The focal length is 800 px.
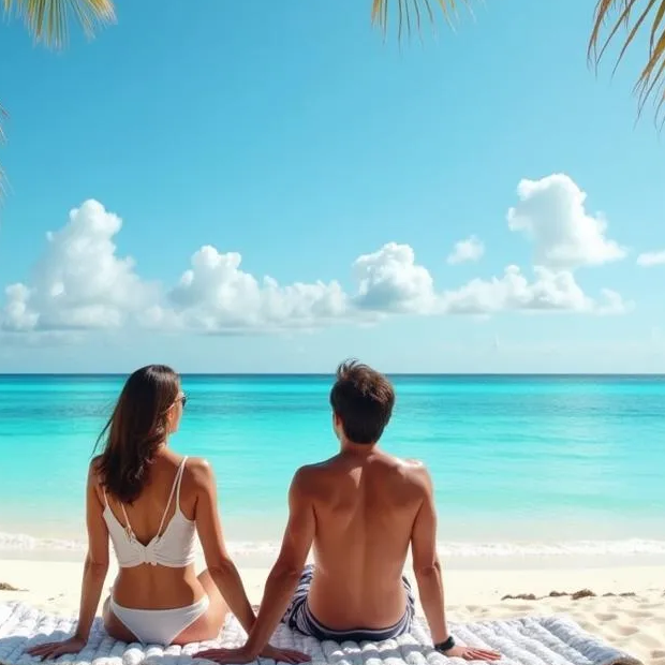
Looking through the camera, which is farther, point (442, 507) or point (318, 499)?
point (442, 507)

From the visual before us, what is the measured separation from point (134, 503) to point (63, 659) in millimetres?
649

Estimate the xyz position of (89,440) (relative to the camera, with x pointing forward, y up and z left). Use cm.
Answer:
(2419, -334, 751)

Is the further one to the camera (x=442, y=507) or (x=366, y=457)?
(x=442, y=507)

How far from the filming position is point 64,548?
9124 millimetres

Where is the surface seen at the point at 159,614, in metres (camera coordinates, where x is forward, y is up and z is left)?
(3.31, -1.18, 0.73)

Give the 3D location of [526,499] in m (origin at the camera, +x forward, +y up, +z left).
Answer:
(14.01, -2.83, -3.25)

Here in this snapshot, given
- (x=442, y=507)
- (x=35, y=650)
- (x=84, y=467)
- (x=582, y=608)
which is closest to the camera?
(x=35, y=650)

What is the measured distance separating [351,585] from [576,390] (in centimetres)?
6718

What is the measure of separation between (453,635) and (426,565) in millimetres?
602

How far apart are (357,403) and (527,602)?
286cm

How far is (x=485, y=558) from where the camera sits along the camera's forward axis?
9.16 metres

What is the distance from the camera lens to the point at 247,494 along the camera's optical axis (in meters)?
14.1

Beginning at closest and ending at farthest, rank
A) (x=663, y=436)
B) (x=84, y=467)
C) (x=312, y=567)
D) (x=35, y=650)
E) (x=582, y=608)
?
(x=35, y=650) < (x=312, y=567) < (x=582, y=608) < (x=84, y=467) < (x=663, y=436)

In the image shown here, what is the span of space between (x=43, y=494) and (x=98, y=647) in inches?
447

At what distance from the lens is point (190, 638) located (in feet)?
11.1

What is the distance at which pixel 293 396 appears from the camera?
55.2m

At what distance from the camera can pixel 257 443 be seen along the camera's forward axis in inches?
946

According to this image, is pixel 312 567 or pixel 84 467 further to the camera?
pixel 84 467

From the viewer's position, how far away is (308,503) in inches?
127

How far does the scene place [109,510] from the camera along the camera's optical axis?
323 cm

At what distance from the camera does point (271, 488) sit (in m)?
14.9

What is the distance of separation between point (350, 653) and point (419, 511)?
25.6 inches
